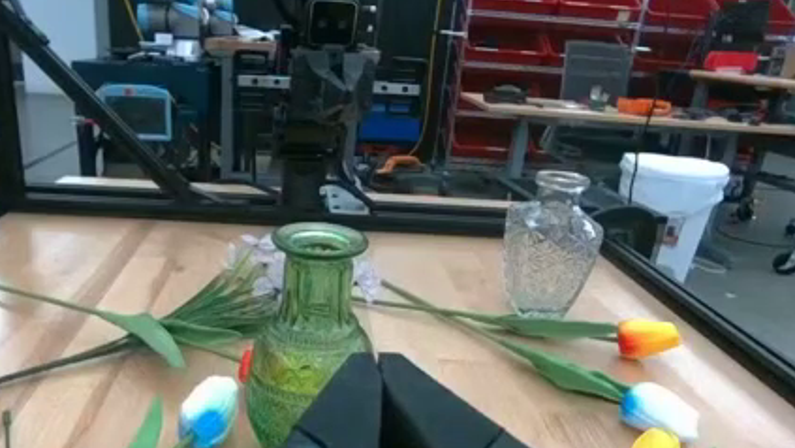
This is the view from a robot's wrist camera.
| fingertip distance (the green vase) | 207 mm |
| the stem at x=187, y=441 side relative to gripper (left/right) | left |
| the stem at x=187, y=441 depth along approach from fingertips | 188 mm |
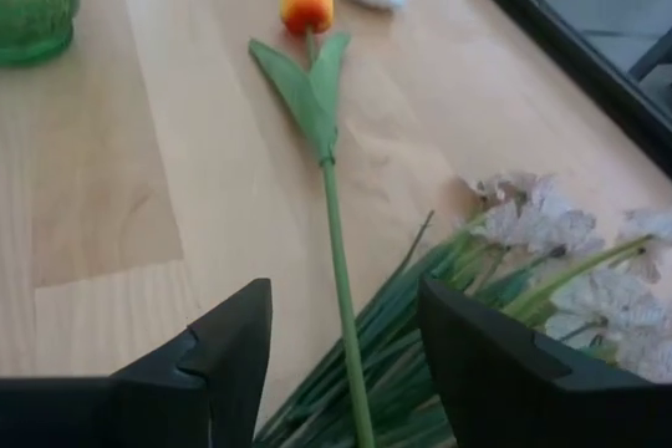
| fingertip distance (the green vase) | 172 mm |
